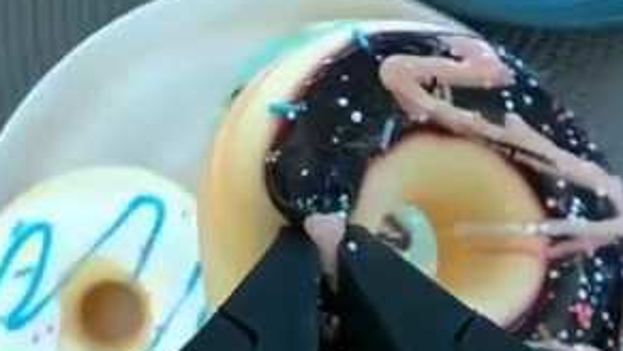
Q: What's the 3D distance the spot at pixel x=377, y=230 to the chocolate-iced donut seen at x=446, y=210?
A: 0.013 meters.
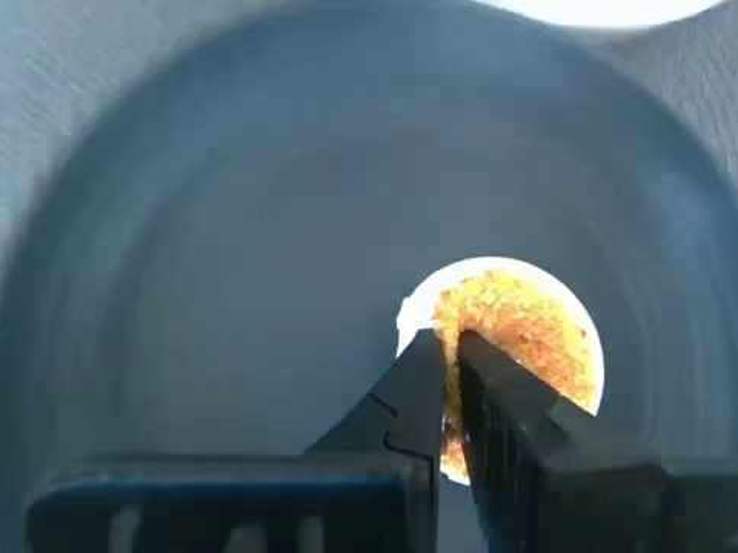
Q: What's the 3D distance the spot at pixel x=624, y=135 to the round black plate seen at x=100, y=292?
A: 0.147 meters.
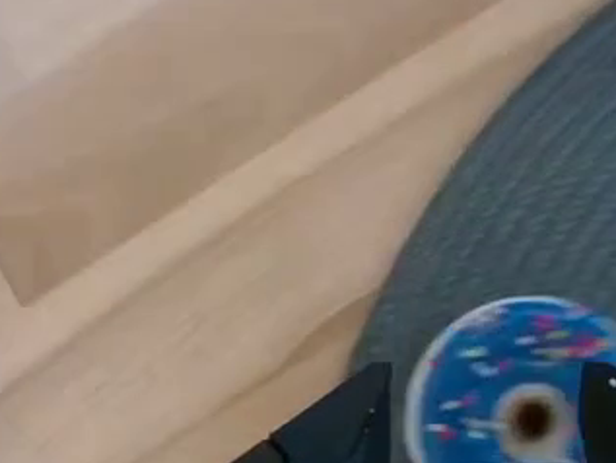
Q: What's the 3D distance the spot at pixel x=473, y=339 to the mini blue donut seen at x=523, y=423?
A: 0.019 meters.
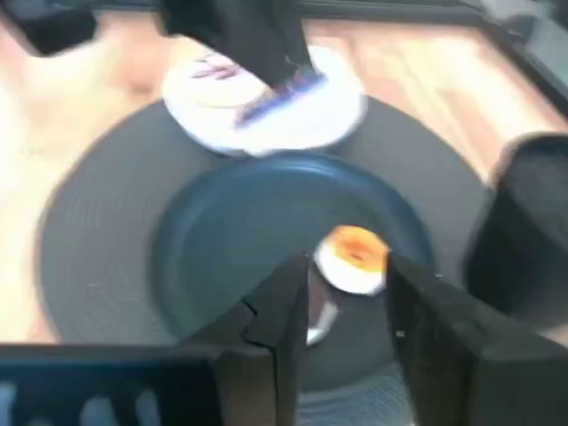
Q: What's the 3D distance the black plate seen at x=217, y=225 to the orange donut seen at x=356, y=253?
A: 0.107 meters.
